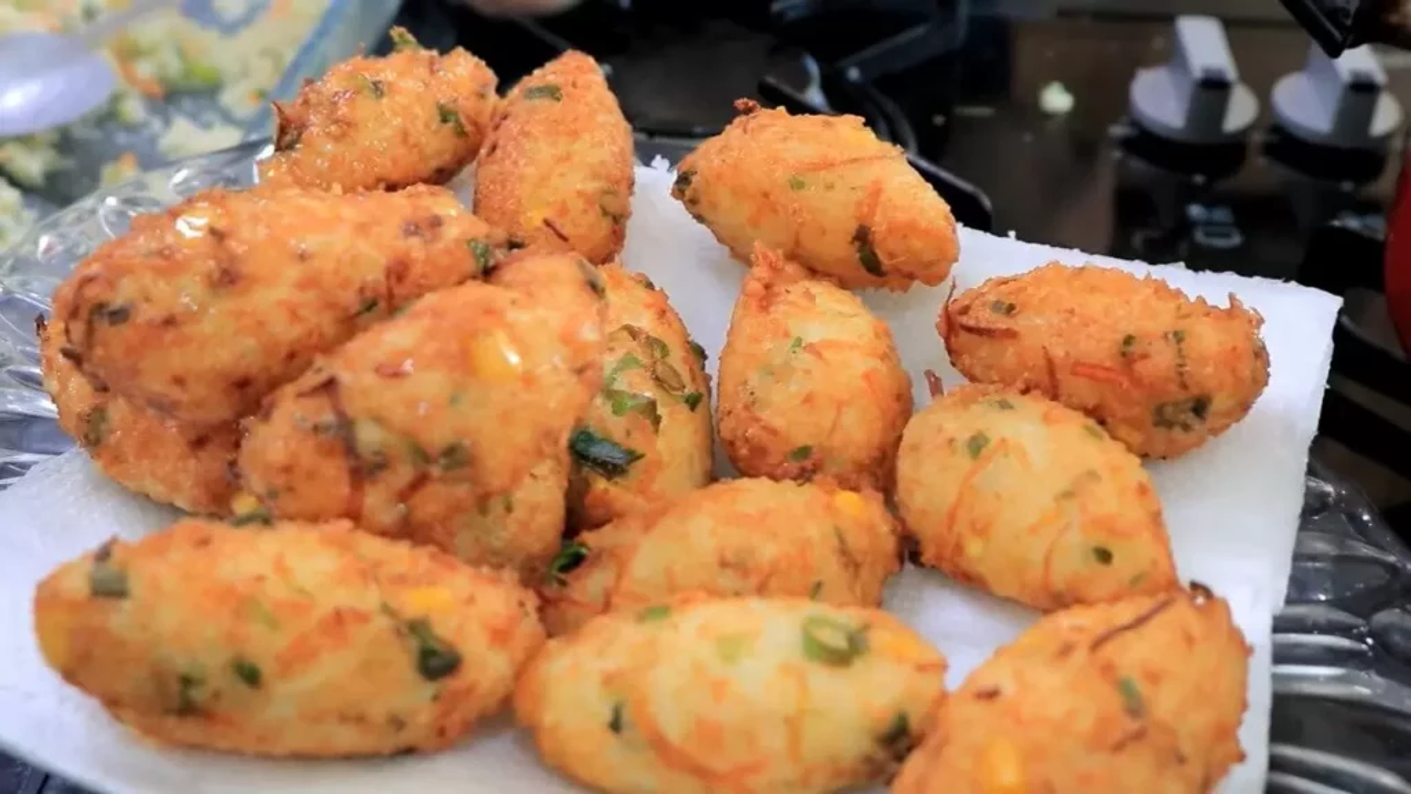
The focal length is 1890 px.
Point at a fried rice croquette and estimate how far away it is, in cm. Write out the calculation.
Position in the image: (288, 638)
Edge pixels: (35, 622), (529, 651)
Size in the image = √((529 - 35)² + (651 - 622)²) = 495 px
Real size ≈ 7.7 cm
Distance from the camera = focal length · real size / size in the image = 1890 · 7.7 / 495 = 29.4 cm
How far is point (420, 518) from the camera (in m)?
0.311
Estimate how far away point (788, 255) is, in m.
0.373
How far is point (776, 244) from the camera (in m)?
0.373
